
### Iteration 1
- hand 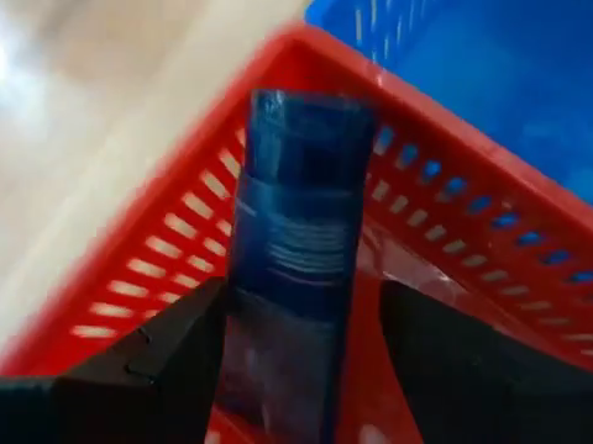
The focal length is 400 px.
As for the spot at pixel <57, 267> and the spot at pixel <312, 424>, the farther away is the spot at pixel <57, 267>.
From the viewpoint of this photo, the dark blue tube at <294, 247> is 9.2 centimetres away.
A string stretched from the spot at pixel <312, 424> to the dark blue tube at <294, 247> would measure 4.8 centimetres.

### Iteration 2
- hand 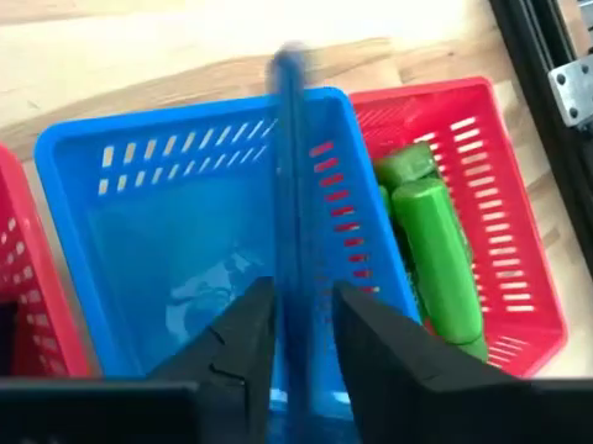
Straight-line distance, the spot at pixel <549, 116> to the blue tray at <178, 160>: 36.1 centimetres.

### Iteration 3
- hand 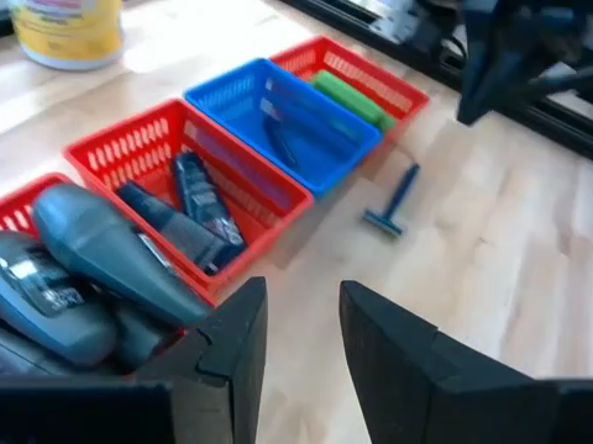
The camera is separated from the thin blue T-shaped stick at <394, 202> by 42.7 centimetres.
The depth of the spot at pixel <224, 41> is 55.1 centimetres.
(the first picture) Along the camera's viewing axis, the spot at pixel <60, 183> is 15.5 centimetres out.
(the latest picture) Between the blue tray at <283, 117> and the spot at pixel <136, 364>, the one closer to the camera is the spot at pixel <136, 364>.
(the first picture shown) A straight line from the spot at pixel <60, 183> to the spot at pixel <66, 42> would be 6.8 centimetres long.
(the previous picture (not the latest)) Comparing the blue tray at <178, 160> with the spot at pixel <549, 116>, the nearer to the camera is the blue tray at <178, 160>.
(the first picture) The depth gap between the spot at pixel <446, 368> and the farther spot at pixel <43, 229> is 7.5 centimetres.
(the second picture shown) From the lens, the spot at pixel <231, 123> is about 15.2 centimetres away.
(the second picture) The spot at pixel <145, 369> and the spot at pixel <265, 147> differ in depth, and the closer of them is the spot at pixel <145, 369>.
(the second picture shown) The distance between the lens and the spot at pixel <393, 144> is 25.4 centimetres.
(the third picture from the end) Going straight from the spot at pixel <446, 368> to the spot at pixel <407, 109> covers 5.6 centimetres.
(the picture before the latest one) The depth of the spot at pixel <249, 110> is 14.8 centimetres.
